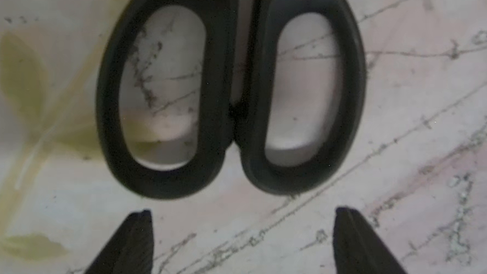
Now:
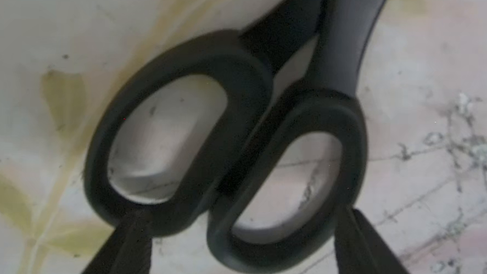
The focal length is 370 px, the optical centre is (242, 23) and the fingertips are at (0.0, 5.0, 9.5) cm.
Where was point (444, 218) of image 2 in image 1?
[471, 127]
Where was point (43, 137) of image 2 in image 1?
out of view
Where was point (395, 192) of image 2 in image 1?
[436, 94]
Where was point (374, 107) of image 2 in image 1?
out of view
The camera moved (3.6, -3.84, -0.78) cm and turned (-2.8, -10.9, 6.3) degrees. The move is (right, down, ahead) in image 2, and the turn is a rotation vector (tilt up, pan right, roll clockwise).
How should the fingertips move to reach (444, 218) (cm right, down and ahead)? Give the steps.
Same point in image 1: (471, 127)
Lens distortion: small
With the camera's turn undone = (471, 127) rotated by (2.8, 10.9, -6.3) degrees = (590, 89)
Shift in x = 590 - 444 = 146 px
Pixels from centre = 590 - 242 = 348 px
Depth = (focal length × move right - pixels from centre × move ahead) / shift = (370 × 3.6 - 348 × (-0.78)) / 146 = (1332 - (-271.44)) / 146 = 1603.44 / 146 = 11.0 cm
Right of the camera ≈ 6.0 cm
Down from the camera ≈ 5.5 cm
From the fingertips = (right, down, depth) - fingertips = (6.0, 5.5, 11.0) - (0.0, 5.0, 9.5) = (6.0, 0.5, 1.5) cm
Between the fingers? no
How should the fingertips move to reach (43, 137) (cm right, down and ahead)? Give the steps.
Same point in image 1: out of view, so can't triangulate
Depth by eye ≈ 10.5 cm
Right of the camera ≈ -5.6 cm
Down from the camera ≈ 3.0 cm
From the fingertips = (right, down, depth) - fingertips = (-5.6, 3.0, 10.5) - (0.0, 5.0, 9.5) = (-5.6, -2.0, 1.0) cm
Between the fingers? no
